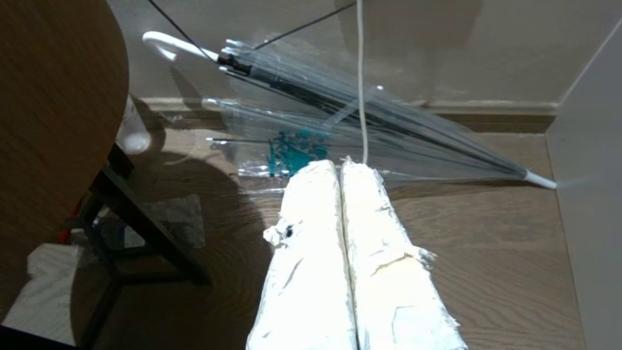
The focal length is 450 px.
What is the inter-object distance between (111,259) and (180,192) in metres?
0.166

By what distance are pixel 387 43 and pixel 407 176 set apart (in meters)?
0.225

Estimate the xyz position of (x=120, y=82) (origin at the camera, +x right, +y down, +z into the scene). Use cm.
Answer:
(-15.6, -7.6, 37.0)

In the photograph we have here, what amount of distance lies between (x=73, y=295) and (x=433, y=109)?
70.0cm

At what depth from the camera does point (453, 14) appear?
634mm

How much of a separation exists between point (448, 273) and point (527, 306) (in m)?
0.128

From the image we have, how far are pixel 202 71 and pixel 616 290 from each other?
0.693 metres

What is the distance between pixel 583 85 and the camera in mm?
713

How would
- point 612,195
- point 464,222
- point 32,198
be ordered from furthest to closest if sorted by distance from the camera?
point 464,222, point 612,195, point 32,198

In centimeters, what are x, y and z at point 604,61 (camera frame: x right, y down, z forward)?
(41.8, -16.1, 65.6)

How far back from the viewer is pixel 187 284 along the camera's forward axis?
2.427 feet

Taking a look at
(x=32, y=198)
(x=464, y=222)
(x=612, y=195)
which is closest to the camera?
(x=32, y=198)

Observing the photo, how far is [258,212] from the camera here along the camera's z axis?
0.791 m

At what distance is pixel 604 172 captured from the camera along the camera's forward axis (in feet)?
2.114

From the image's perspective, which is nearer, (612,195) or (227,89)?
(612,195)

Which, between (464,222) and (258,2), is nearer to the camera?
(258,2)

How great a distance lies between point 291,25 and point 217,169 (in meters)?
0.302

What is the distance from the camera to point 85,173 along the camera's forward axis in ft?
1.086

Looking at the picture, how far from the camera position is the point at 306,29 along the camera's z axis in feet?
2.198

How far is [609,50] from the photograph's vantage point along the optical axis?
65.0 centimetres

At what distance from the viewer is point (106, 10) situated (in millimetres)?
376

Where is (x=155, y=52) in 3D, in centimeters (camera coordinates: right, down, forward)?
(-24.9, -19.4, 72.3)

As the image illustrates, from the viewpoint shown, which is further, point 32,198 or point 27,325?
point 27,325
